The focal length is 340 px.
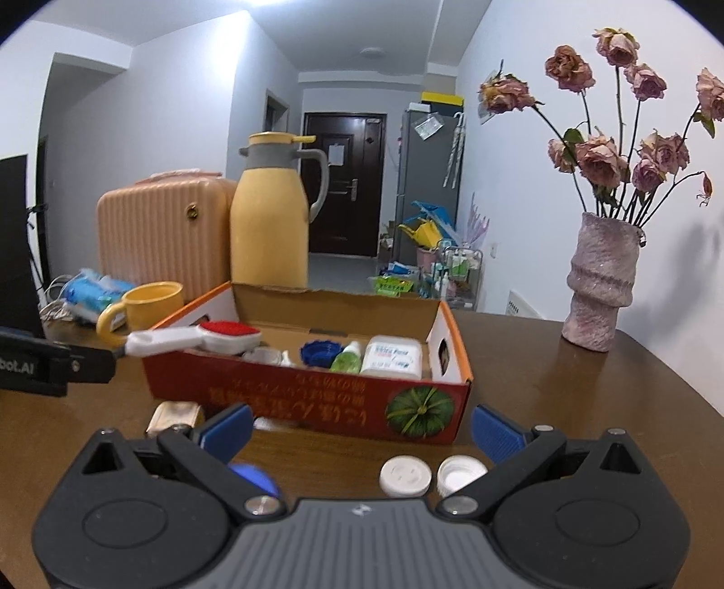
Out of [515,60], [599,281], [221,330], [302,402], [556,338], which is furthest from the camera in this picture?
[515,60]

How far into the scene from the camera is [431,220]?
2.64 m

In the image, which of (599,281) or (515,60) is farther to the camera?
(515,60)

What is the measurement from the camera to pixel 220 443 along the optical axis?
101 millimetres

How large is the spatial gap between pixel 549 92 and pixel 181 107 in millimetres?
2870

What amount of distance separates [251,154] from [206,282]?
237 millimetres

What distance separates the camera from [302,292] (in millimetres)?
495

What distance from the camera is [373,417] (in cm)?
29.0

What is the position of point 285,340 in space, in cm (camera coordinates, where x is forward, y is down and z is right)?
(48.3, 1.9, -11.4)

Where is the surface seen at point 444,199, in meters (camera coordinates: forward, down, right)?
(2.865, -1.163, 0.740)

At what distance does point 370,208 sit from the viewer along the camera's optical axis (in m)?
4.54

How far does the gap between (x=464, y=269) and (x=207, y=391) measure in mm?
1862

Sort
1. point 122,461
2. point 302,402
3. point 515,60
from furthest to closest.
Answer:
1. point 515,60
2. point 302,402
3. point 122,461

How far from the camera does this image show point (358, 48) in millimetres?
2890

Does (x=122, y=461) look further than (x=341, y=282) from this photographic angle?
No

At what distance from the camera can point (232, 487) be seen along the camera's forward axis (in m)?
0.06

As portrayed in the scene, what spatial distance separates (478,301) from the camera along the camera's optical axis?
2063 millimetres

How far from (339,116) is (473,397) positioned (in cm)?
484.3

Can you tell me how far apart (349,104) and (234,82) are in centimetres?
230.0

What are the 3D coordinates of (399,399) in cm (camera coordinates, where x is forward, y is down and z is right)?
(27.9, 6.1, 3.1)

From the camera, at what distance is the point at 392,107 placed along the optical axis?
3982mm

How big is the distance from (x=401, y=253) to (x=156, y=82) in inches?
118.59
